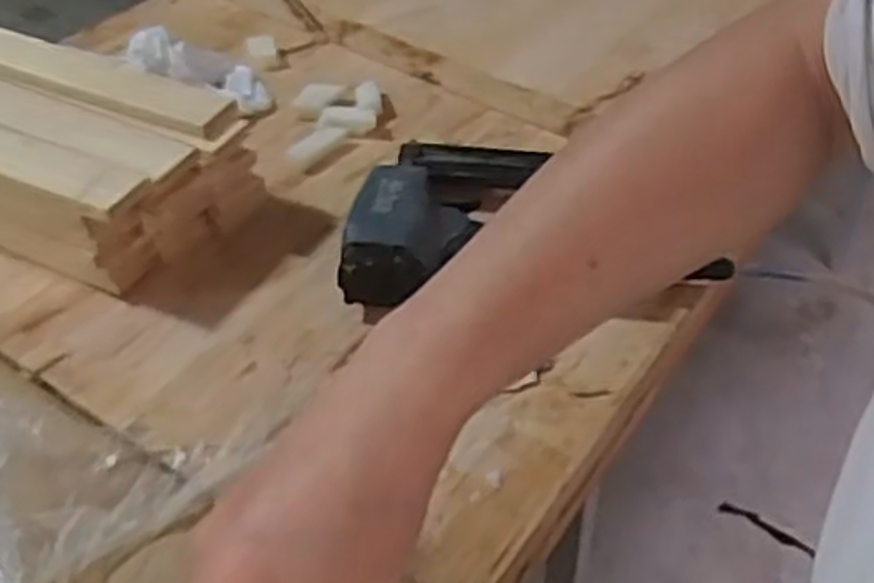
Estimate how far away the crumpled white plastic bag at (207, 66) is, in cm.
85.9
